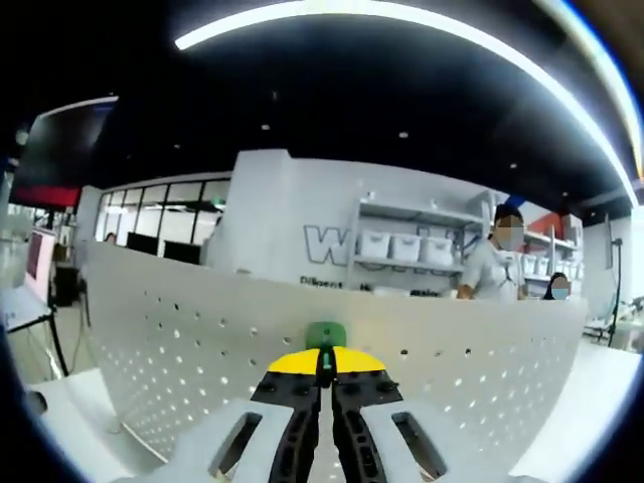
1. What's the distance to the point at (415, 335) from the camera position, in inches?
About 4.8 in.
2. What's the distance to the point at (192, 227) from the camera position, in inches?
About 131.3 in.
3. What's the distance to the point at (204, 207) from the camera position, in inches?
About 131.8 in.
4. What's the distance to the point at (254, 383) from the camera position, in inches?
About 5.1 in.
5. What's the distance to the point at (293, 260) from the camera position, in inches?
About 104.4 in.
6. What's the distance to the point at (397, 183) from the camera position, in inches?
About 102.6 in.
